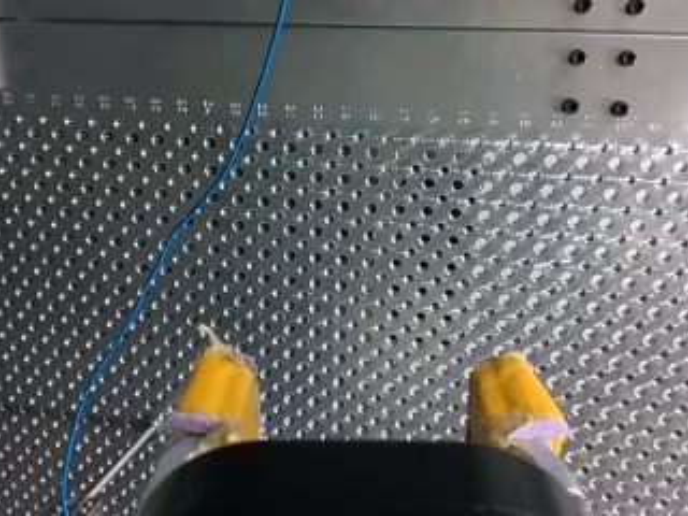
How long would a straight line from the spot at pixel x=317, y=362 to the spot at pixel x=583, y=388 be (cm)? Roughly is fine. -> 20 cm
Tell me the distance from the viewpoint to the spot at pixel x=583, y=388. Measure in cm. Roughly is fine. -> 47 cm
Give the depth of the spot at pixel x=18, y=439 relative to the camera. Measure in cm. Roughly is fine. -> 58 cm
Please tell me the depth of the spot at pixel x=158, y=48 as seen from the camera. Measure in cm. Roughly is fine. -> 46 cm
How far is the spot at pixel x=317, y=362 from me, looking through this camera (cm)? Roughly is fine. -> 50 cm
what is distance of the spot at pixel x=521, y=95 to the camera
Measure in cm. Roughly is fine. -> 42 cm
